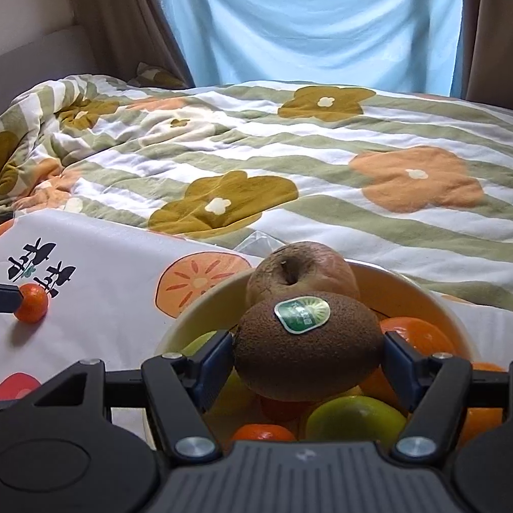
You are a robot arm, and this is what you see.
width check, the green sticker seen at (301, 315) vs 40 millimeters: is it wider
No
Need depth of the kiwi seen at (318, 363) from the camera. No need to be exact. Tell me briefly.
Maybe 120 millimeters.
How far away does the green sticker seen at (301, 315) sit from the point where this was shot? No need to be exact. Tell me briefly.
That's 127 millimeters.
Let me check the distance from the kiwi seen at (318, 363) to the green sticker seen at (301, 315). No need to be exact. Tell me briefly.
About 17 millimeters.
